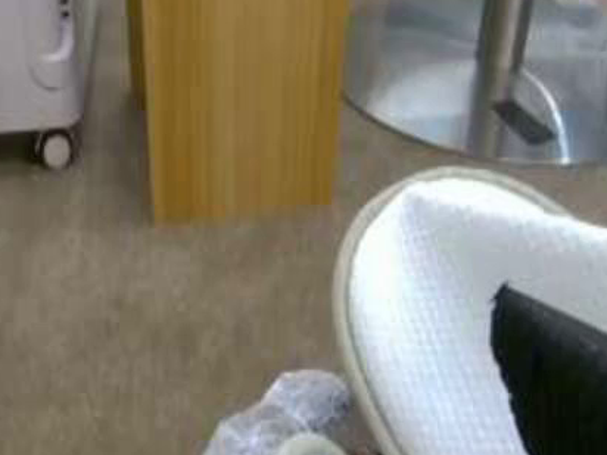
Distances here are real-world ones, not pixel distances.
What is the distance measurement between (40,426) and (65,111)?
429 millimetres

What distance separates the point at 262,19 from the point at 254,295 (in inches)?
9.38

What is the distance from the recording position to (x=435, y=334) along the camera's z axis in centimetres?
31.5

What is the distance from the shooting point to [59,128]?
100.5 cm

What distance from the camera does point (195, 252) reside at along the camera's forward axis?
88.6cm

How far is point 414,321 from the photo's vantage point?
0.32 meters

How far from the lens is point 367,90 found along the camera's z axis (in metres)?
1.20

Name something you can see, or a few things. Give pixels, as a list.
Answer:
- white slipper (479, 368)

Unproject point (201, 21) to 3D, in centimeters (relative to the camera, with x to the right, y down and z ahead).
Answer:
(-11.9, -17.7, 83.1)

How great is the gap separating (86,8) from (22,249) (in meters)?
0.35

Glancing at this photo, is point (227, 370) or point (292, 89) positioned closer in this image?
point (227, 370)

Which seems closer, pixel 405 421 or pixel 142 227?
pixel 405 421

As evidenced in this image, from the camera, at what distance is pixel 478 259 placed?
31.8 cm

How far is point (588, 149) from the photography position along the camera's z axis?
3.613 ft

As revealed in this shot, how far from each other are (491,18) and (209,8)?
594 mm

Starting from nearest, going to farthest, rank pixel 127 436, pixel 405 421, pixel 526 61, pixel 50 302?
pixel 405 421 → pixel 127 436 → pixel 50 302 → pixel 526 61

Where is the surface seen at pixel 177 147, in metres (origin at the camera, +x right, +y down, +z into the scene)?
(-0.156, -0.074, 0.880)

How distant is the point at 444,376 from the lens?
30.6 centimetres
